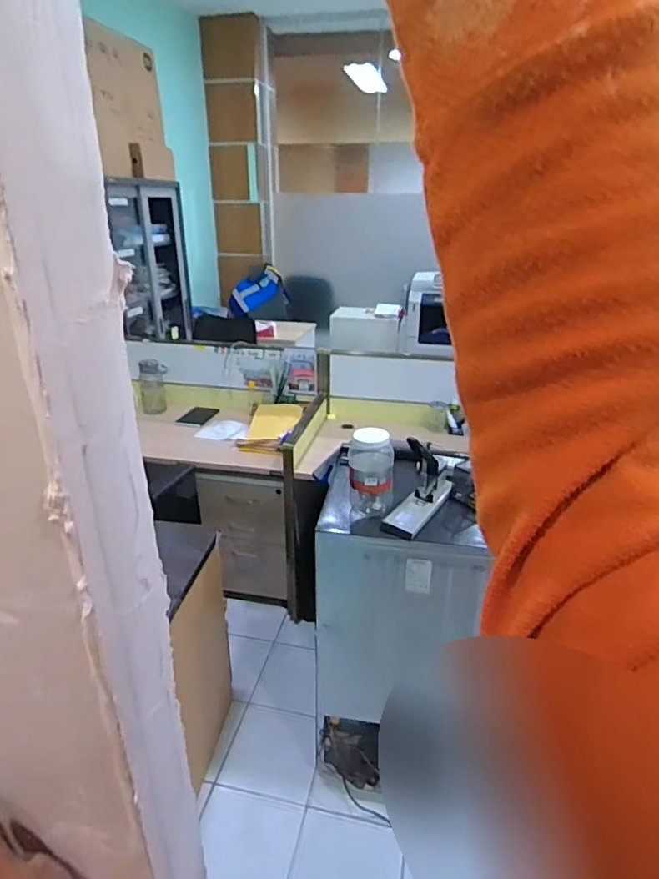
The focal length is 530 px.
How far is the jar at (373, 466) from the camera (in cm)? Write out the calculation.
Edges: (370, 427), (370, 517)
Physical size ≈ 22.8 cm
Size in the image = 517 - 427 = 90 px
Depth = focal length * physical size / size in the image = 530 * 22.8 / 90 = 134.3 cm
